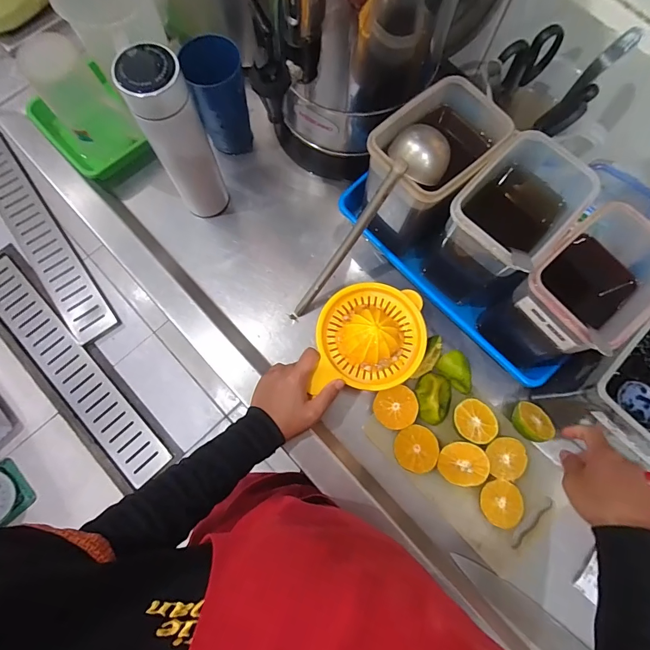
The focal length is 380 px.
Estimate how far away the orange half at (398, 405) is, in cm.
49.2
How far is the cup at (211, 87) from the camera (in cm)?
52.9
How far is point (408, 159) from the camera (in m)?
0.441
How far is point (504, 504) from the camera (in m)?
0.454
